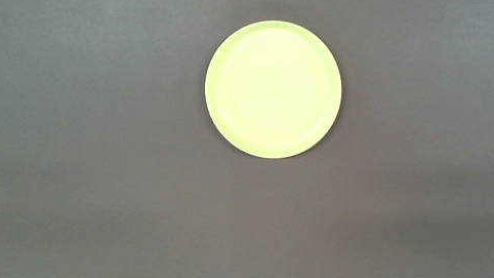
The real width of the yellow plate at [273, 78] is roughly 18.3cm.
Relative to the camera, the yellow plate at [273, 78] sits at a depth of 54.4cm.
